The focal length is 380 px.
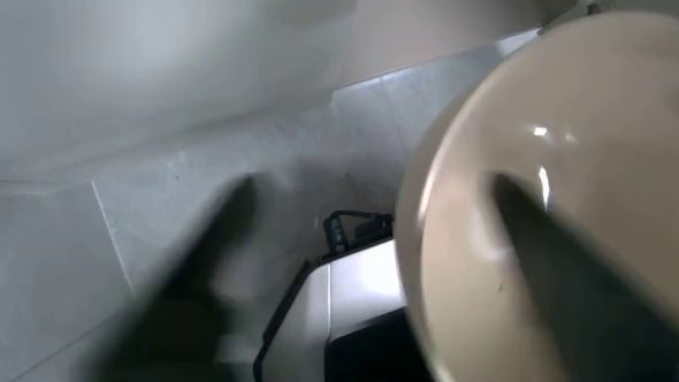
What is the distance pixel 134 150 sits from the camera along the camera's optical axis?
423 mm

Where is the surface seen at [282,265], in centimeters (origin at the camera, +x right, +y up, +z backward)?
(-10.6, -13.7, -68.5)

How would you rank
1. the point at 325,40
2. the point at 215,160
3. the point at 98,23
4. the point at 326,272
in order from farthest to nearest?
the point at 215,160
the point at 326,272
the point at 325,40
the point at 98,23

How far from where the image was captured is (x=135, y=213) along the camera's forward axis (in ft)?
2.123

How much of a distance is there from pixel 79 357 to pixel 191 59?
474 millimetres

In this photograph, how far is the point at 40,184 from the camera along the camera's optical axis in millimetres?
445

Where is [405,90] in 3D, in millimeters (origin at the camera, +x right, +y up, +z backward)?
(121, 186, -701)

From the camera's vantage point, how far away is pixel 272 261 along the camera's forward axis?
2.239 ft

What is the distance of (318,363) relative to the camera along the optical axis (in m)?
0.485

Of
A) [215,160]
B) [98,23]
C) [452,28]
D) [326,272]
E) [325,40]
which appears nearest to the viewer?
[98,23]

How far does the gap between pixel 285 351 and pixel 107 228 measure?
0.395 metres

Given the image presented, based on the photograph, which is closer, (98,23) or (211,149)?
(98,23)

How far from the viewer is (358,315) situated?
48.6cm

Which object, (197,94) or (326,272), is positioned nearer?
(197,94)

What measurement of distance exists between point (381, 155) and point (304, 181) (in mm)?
151

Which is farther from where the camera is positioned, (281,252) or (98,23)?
(281,252)

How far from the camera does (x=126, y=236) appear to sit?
0.645 m

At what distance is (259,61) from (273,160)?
1.260 feet

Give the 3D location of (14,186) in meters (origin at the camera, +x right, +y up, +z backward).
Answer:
(-0.355, 0.004, -0.413)

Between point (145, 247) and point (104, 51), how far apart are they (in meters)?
0.520

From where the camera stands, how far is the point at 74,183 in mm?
488

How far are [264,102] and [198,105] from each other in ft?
0.295

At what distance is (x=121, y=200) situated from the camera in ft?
2.110
